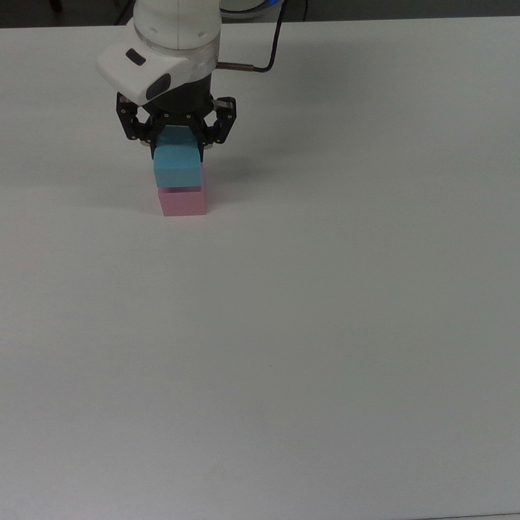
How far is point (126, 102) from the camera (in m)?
0.749
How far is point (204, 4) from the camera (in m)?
0.597
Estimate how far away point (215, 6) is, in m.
0.620
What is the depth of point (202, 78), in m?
0.697
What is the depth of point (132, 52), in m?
0.640
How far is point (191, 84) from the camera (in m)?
0.690
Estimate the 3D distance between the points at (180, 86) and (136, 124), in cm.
13.1
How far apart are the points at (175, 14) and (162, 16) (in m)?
0.015
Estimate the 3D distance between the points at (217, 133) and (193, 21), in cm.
20.1
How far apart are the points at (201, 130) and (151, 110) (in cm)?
6.5
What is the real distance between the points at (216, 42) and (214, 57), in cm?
2.0
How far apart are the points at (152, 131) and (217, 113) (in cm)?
8.2
